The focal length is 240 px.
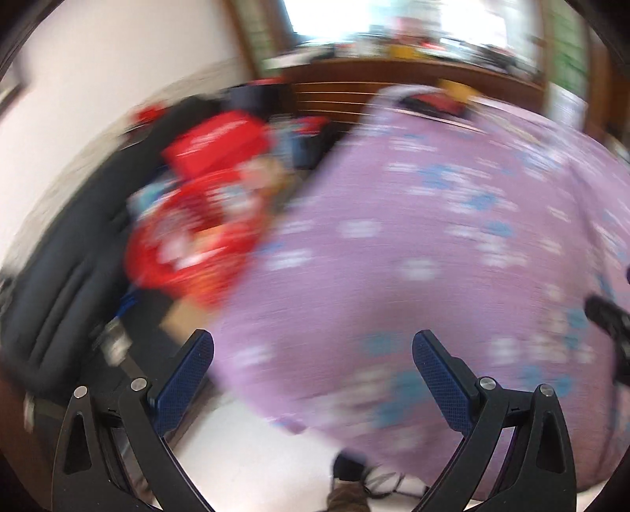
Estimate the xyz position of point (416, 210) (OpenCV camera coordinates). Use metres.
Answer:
(0.119, -0.060, 0.260)

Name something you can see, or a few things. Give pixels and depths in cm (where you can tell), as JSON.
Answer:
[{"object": "wooden counter", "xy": [394, 79], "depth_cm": 70.5}, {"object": "shoe", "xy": [347, 466]}, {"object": "purple flowered tablecloth", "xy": [433, 244], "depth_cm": 22.7}, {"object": "black sofa", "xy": [67, 244]}, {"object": "red mesh basket", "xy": [189, 240]}, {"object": "red box", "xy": [221, 138], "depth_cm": 80.2}]

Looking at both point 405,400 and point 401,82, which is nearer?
point 405,400

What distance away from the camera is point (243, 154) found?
2.617 ft

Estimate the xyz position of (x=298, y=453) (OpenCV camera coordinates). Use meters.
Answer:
(-0.057, 0.714, 0.697)

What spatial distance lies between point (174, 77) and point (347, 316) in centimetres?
154.7

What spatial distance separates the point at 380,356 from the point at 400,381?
0.026 m

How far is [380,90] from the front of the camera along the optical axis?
77.9cm

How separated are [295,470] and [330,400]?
84.0 centimetres

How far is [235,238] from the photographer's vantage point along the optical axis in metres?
0.246

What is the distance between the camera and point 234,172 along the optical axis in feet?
1.116

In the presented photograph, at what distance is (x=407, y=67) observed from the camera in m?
0.635

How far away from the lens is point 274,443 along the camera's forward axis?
73.4cm

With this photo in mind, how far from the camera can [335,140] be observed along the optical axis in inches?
39.41

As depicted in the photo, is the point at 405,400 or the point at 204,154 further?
the point at 204,154

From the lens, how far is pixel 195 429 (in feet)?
2.603

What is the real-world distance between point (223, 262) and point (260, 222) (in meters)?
0.068

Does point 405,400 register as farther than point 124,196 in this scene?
No
